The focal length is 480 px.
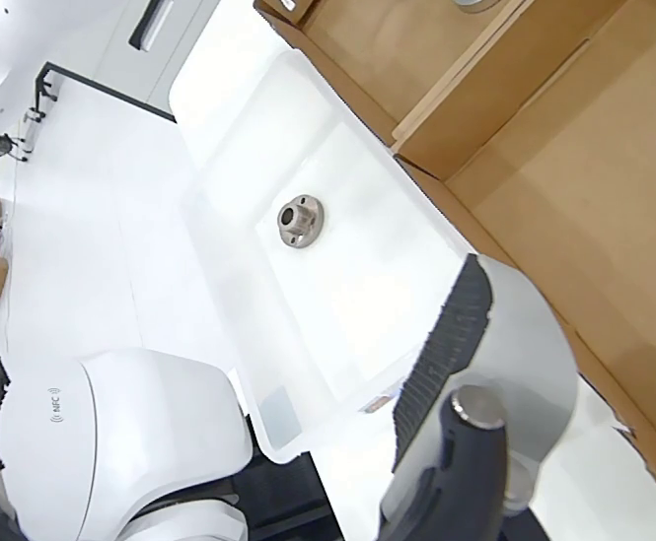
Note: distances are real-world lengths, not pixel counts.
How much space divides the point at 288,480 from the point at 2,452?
341 mm

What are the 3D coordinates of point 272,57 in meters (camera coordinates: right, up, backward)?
(-0.075, 0.275, -0.604)

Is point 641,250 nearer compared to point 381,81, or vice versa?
point 641,250

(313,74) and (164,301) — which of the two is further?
(164,301)

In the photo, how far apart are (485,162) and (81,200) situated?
11.263 ft

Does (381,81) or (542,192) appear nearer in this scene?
(542,192)

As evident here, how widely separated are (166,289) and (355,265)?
6.102 feet

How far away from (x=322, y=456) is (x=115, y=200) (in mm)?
2741

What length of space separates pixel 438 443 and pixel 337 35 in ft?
1.717

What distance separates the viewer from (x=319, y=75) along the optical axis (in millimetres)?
408

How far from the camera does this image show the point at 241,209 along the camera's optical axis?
20.94 inches

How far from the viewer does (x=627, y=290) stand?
305 mm

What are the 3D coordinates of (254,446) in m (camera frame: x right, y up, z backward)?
(-0.093, -0.214, -0.564)

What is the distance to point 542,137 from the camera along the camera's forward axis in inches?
14.05

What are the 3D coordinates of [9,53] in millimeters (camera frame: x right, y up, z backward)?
(-279, 193, -367)

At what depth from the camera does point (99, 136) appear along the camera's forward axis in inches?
126.06

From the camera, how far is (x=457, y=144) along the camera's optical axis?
1.218ft

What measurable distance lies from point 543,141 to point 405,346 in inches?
7.04

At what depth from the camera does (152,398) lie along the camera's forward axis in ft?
1.569

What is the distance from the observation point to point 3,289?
418.0 cm

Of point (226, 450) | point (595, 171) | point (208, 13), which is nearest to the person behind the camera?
point (595, 171)

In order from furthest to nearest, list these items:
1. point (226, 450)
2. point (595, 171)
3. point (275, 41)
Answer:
point (275, 41) → point (226, 450) → point (595, 171)

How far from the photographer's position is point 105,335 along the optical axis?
2.496 meters
